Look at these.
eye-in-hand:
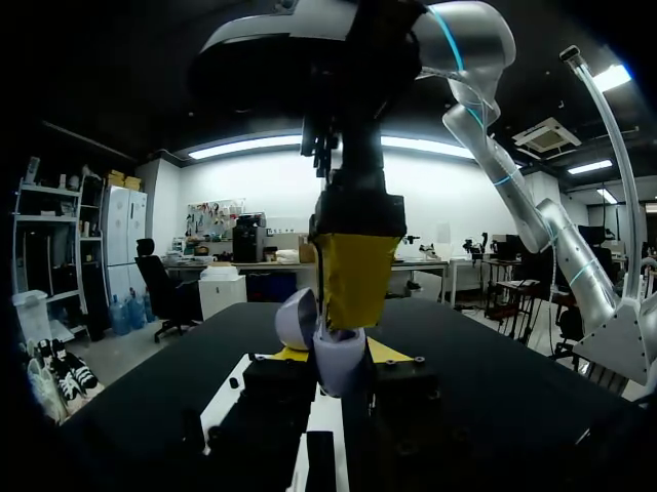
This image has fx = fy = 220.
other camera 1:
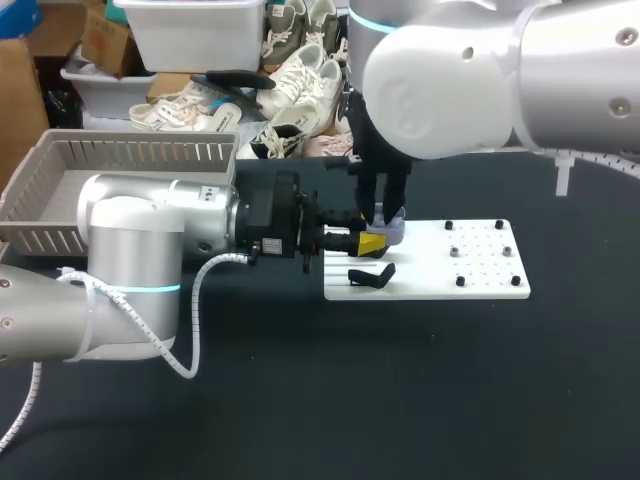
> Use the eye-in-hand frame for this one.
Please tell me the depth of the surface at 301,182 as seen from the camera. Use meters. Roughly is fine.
3.1 m
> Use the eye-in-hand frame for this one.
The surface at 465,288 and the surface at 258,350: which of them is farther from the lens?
The surface at 465,288
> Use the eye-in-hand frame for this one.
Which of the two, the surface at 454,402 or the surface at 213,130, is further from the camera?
The surface at 213,130
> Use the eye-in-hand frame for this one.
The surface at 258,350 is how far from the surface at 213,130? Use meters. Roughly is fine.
3.6 m
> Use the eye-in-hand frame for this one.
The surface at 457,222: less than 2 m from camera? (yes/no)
No
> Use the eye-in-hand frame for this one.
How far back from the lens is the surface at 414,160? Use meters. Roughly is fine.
3.2 m
